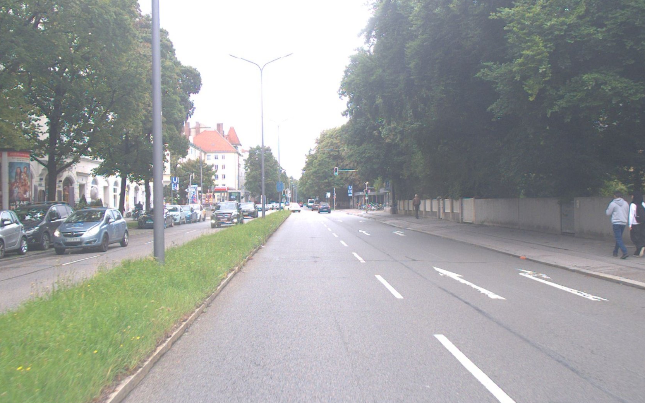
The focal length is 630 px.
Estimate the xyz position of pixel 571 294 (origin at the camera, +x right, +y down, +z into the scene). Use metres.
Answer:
(4.34, 1.54, 10.95)

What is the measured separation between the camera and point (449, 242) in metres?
24.4

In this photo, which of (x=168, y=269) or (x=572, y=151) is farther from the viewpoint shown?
(x=572, y=151)

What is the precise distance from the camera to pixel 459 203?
42.4 m

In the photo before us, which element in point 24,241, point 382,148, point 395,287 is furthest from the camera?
point 382,148

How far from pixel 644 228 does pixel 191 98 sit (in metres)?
42.4

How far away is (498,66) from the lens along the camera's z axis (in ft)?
73.0

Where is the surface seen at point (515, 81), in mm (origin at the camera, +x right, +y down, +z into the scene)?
(6084, -3601, 19779)

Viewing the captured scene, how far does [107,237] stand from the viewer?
71.3 ft

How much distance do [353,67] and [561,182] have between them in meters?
11.3

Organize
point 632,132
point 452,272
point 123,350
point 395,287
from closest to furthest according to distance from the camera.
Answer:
point 123,350 < point 395,287 < point 452,272 < point 632,132

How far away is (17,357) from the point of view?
4800mm

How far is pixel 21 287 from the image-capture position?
12.3 m

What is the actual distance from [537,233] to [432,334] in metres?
20.6

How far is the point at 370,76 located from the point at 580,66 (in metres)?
11.5

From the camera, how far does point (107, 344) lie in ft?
16.8

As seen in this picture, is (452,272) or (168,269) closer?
(168,269)

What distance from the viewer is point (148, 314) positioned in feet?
21.2

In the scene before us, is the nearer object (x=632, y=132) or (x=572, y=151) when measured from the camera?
(x=632, y=132)

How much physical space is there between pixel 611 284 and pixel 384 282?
4533 mm

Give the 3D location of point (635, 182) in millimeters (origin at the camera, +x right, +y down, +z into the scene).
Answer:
(10050, -582, 20146)

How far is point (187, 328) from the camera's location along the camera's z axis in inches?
291

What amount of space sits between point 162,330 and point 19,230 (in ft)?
56.7
